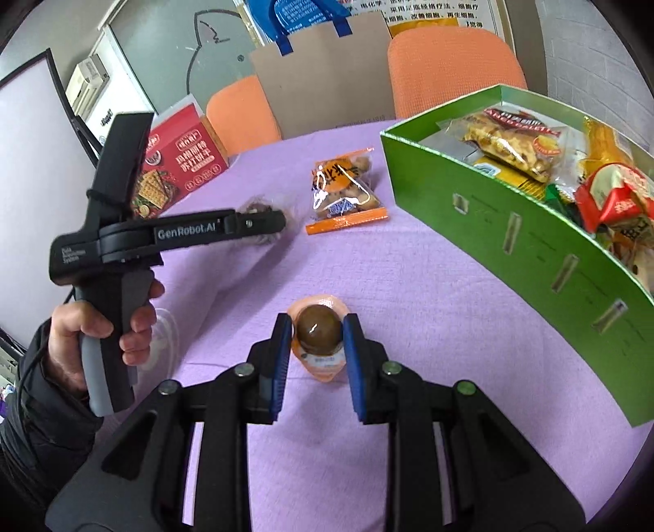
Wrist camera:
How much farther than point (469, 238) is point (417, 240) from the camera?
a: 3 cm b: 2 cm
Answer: a: 3 cm
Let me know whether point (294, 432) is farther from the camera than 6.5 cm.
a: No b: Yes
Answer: b: Yes
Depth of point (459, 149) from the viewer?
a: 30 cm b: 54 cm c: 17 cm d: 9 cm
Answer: c: 17 cm
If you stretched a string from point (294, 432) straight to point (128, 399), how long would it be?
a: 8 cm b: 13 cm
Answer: b: 13 cm
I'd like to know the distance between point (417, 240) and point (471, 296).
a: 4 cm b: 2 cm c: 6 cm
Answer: c: 6 cm
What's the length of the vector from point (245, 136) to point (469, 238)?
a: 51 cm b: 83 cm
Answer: b: 83 cm
